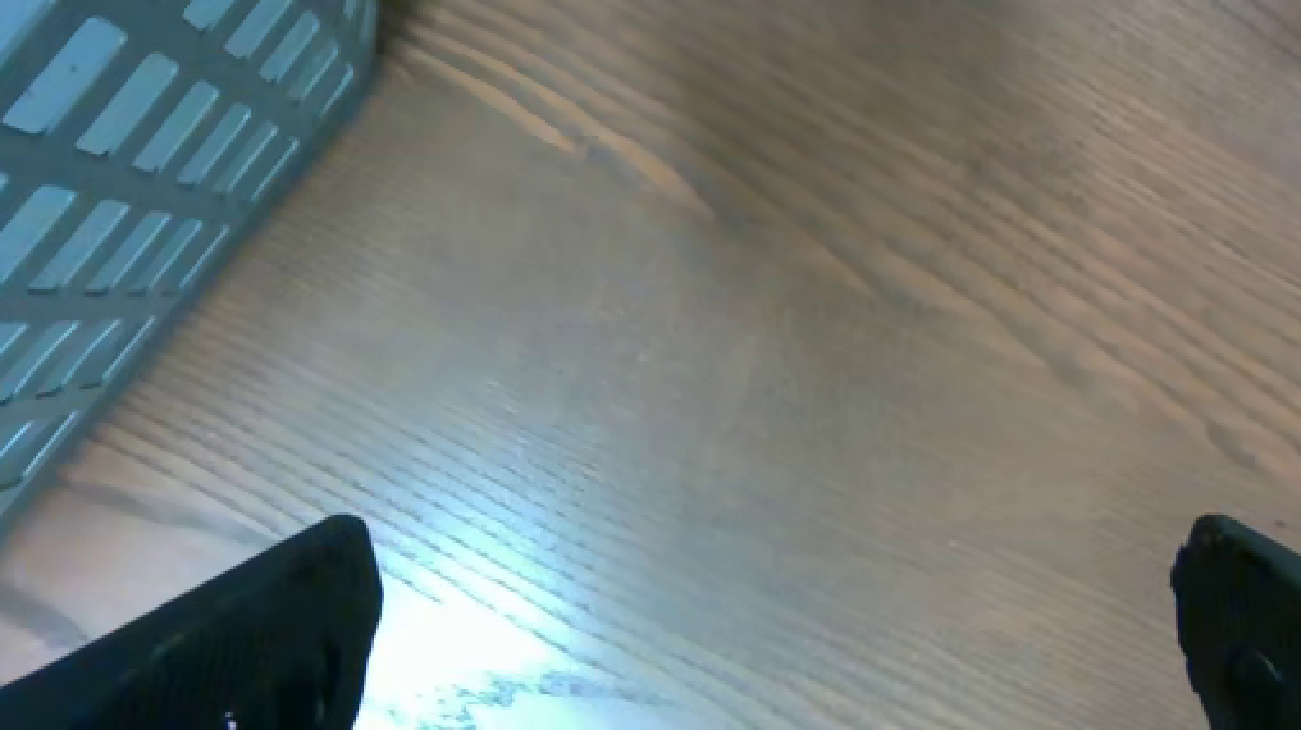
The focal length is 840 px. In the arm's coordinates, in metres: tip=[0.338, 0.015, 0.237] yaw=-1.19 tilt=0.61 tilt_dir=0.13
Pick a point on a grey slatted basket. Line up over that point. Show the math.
Grey slatted basket: at (98, 90)
Going straight down, the gripper lands at: (658, 435)
Offset right in the picture: about -0.129 m
Offset up in the picture: about 0.080 m
Picture right, in the arm's axes = (cos(yaw), sin(yaw)) = (cos(-1.19), sin(-1.19)) = (0.372, -0.928)
Picture up, in the arm's axes = (-sin(yaw), cos(yaw)) = (0.928, 0.372)
Move = offset right * picture right + offset up * picture up = -0.129 * (0.372, -0.928) + 0.080 * (0.928, 0.372) = (0.026, 0.149) m
New position = tip + move = (0.338, 0.015) + (0.026, 0.149) = (0.364, 0.164) m
Distance to move = sqrt(0.026^2 + 0.149^2) = 0.151 m
Lined up already (within 0.02 m)? 0.151 >= 0.02, so no
